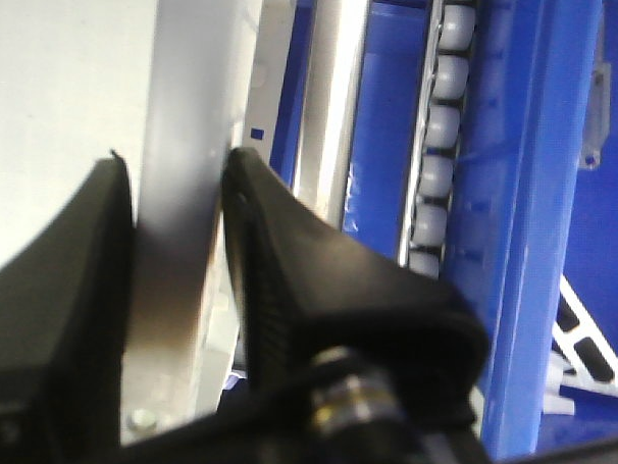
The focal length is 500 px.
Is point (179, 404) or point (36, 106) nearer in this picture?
point (179, 404)

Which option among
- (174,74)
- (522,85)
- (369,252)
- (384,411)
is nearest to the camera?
(384,411)

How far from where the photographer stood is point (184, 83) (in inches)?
3.92

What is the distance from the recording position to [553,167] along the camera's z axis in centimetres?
20.8

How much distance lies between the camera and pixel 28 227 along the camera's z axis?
10.72 inches

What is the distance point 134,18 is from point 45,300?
0.237 meters

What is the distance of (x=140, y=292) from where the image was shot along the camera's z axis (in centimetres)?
10.5

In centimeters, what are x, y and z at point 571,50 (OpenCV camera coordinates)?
(10.6, -7.3, 20.4)

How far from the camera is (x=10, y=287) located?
2.74 inches

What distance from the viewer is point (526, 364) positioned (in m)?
0.213

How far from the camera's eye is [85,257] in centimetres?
7.8

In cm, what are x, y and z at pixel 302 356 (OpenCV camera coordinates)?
(-0.1, 1.5, 6.0)

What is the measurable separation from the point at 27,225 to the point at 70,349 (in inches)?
9.68

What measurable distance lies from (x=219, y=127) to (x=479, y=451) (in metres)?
0.077

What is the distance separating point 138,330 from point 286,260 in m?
0.049

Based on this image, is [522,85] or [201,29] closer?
[201,29]

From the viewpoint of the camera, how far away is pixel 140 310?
0.105 metres

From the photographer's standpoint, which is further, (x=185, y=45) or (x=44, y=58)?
(x=44, y=58)

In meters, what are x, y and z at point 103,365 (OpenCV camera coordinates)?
(-0.032, 0.021, 0.079)

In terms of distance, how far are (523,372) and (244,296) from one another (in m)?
0.157

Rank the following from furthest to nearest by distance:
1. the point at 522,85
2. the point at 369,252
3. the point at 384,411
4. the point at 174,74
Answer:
the point at 522,85 → the point at 174,74 → the point at 369,252 → the point at 384,411

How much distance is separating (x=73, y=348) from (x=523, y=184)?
0.198 metres

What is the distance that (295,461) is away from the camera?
4.8 centimetres
